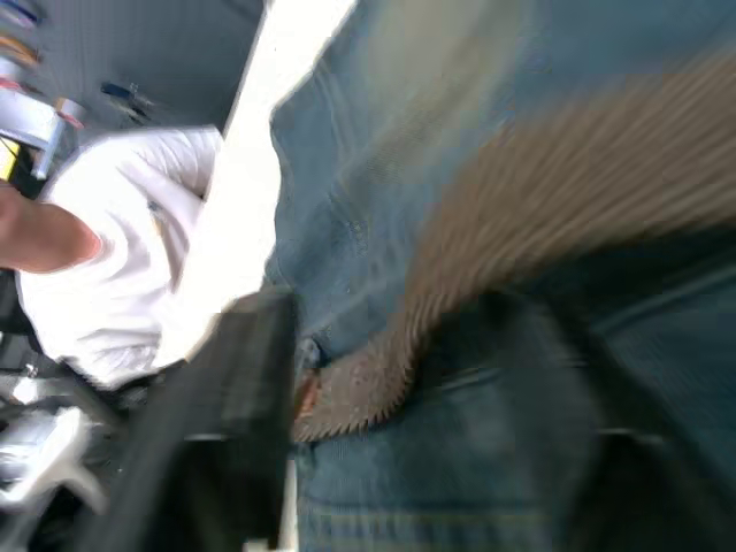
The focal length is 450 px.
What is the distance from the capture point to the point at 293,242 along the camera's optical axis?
0.258 m

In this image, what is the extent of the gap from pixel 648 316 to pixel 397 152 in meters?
0.153

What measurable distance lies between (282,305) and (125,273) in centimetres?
84.5

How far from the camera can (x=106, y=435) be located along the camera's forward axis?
181 mm

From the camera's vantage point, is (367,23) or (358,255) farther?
(367,23)

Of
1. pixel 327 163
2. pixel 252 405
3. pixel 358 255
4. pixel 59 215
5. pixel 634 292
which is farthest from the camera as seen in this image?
pixel 59 215

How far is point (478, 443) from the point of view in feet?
0.365

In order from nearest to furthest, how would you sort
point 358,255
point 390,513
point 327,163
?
1. point 390,513
2. point 358,255
3. point 327,163

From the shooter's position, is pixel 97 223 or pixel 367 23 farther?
pixel 97 223

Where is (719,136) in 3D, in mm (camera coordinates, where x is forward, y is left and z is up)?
(76, -60, 23)

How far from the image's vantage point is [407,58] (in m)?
0.241

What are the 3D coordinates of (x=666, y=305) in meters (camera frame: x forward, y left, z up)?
(0.083, -0.056, -0.006)

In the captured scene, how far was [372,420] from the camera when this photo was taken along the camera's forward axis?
0.461ft

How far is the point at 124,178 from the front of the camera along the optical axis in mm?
826

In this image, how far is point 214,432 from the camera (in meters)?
0.057

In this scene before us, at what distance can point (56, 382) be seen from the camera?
174mm

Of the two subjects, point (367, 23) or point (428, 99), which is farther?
point (367, 23)

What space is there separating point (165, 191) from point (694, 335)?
0.886 metres

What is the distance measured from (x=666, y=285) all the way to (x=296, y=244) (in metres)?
0.196

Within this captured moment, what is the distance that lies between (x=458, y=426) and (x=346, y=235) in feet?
0.394

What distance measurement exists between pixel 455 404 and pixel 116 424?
0.475ft

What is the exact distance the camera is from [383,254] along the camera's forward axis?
18.3 centimetres

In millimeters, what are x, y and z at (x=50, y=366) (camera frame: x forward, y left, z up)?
(184, 128, -38)
